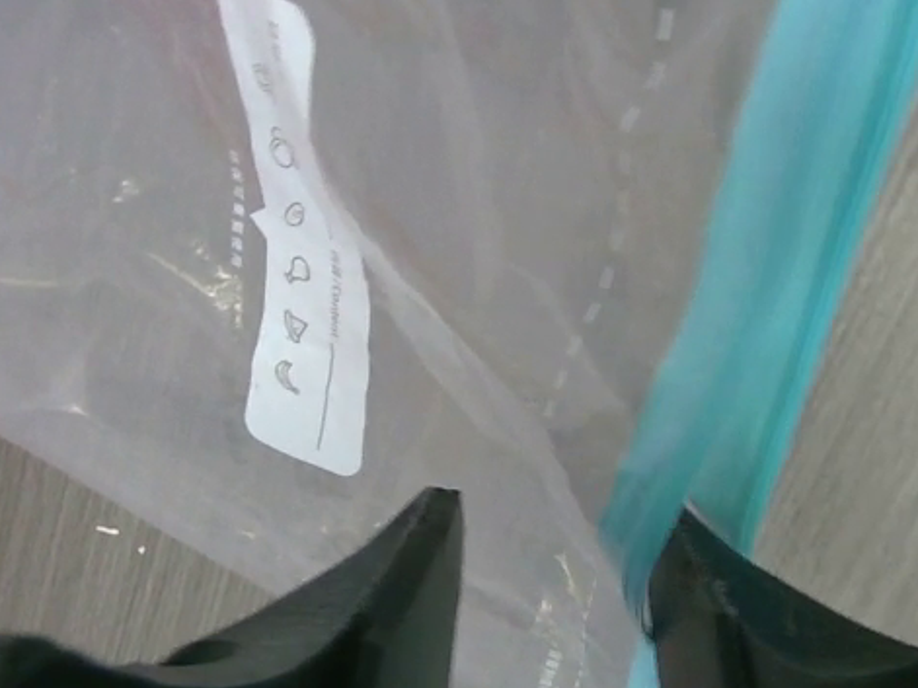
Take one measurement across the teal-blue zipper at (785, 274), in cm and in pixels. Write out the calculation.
Real size: about 4.0 cm
Edge pixels: (706, 246), (840, 294)
Size in pixels = sqrt((840 - 706)^2 + (294 - 246)^2) = 142 px
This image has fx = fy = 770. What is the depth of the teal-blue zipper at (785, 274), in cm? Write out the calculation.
Distance = focal length * real size / size in pixels = 770 * 4.0 / 142 = 21.7 cm
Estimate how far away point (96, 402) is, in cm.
29.7
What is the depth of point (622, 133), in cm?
22.5
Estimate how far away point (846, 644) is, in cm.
7.8
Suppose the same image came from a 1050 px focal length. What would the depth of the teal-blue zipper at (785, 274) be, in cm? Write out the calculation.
Distance = focal length * real size / size in pixels = 1050 * 4.0 / 142 = 29.6 cm
